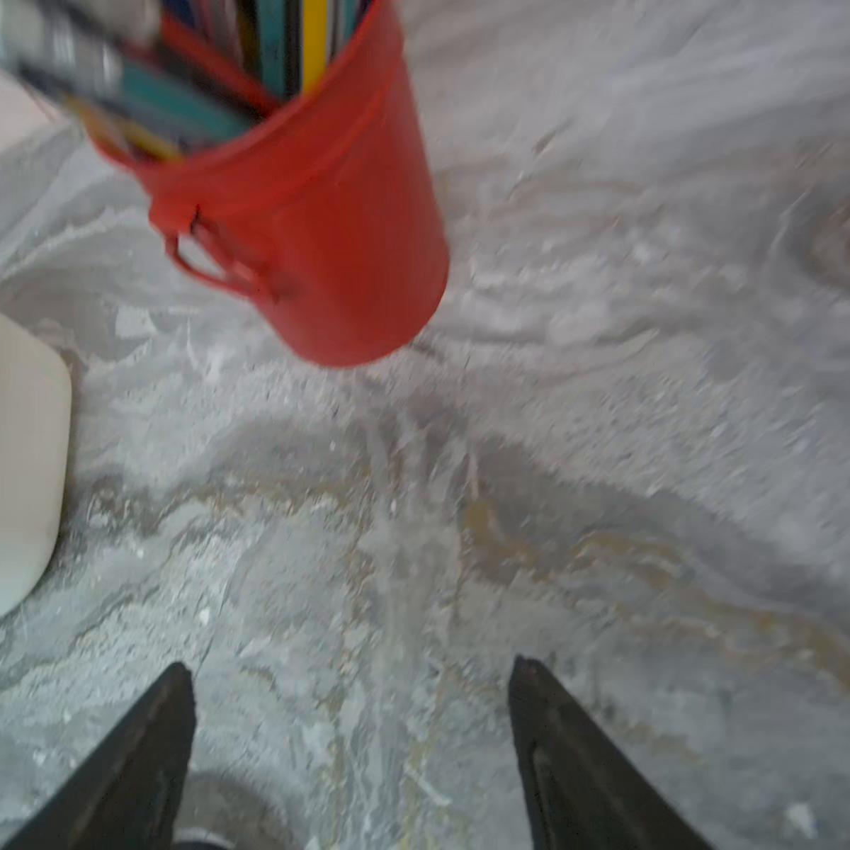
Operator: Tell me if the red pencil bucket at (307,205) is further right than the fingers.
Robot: no
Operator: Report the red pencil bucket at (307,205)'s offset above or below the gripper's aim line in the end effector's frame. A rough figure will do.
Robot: up: 0.08 m
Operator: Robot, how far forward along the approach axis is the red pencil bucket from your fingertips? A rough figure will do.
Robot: about 0.08 m
